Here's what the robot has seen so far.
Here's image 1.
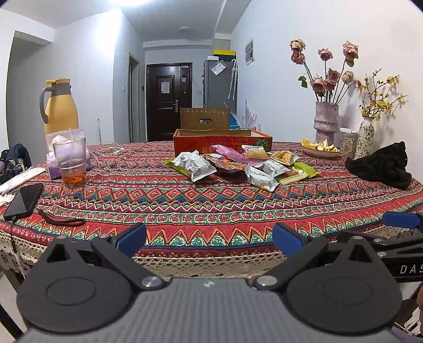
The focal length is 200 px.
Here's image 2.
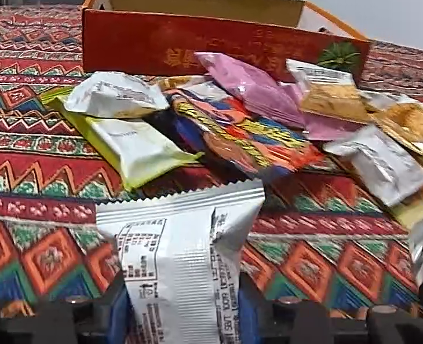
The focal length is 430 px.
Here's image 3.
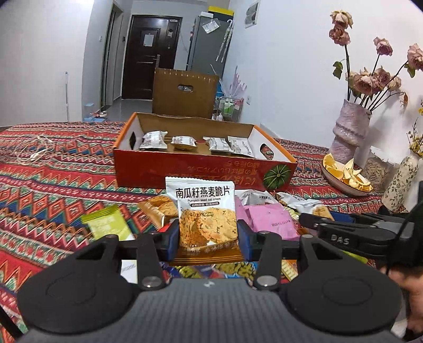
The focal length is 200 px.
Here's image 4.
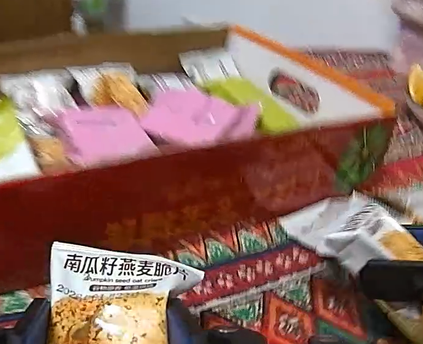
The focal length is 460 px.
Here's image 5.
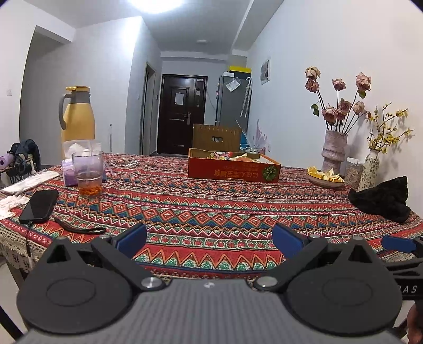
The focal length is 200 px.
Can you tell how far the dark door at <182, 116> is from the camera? 491 cm
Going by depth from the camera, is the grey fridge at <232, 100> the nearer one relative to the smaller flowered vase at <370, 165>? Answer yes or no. No
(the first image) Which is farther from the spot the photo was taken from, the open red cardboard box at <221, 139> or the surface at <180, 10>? The surface at <180, 10>
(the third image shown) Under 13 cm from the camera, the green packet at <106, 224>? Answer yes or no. No
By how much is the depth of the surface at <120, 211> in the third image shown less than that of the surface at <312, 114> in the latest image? 107 cm
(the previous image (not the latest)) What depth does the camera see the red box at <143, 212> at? 23 cm
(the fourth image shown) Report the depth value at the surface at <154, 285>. 15 cm
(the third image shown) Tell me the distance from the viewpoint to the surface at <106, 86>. 314 cm
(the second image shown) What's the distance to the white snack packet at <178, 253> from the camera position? 12 cm
